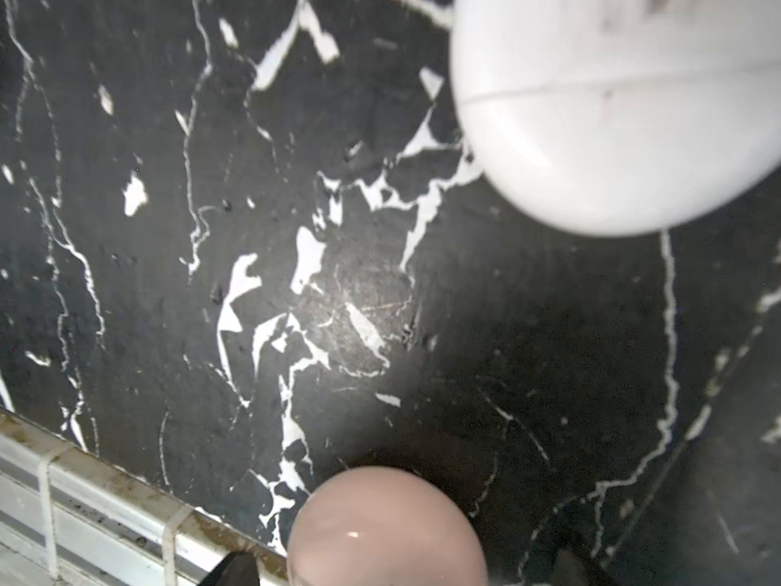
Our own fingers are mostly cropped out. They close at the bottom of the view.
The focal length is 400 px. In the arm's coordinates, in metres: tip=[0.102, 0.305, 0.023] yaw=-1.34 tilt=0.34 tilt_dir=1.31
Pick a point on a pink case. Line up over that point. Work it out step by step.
Pink case: pixel (387, 567)
Spot straight below the gripper: (408, 570)
Gap right in the picture: about -0.003 m
Gap up in the picture: about 0.007 m
Picture right, in the arm's axes = (cos(yaw), sin(yaw)) = (cos(-1.34), sin(-1.34)) = (0.229, -0.973)
Picture up, in the arm's axes = (-sin(yaw), cos(yaw)) = (0.973, 0.229)
Move = gap right * picture right + gap up * picture up = -0.003 * (0.229, -0.973) + 0.007 * (0.973, 0.229) = (0.006, 0.005) m
New position = tip + move = (0.102, 0.305) + (0.006, 0.005) = (0.108, 0.310) m
Distance to move = sqrt(0.006^2 + 0.005^2) = 0.008 m
Lined up to begin with (within 0.02 m)? 0.008 < 0.02, so yes
